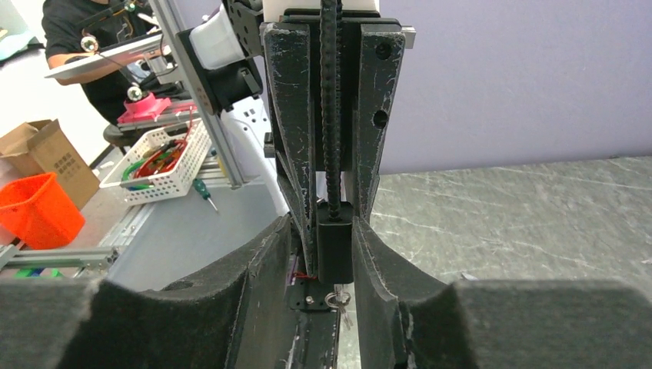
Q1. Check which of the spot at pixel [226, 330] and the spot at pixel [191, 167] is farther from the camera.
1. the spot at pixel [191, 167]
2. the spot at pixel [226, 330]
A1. 1.

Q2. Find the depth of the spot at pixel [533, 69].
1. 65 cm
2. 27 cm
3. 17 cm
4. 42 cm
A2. 1.

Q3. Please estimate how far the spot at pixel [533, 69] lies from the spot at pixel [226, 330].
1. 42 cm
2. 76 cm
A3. 2.

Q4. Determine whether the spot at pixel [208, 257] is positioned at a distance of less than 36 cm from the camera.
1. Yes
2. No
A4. 2.

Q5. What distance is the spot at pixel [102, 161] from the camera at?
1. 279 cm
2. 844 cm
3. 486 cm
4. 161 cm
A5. 1.

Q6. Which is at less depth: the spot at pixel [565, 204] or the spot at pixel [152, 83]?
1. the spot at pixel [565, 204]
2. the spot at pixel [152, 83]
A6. 1.

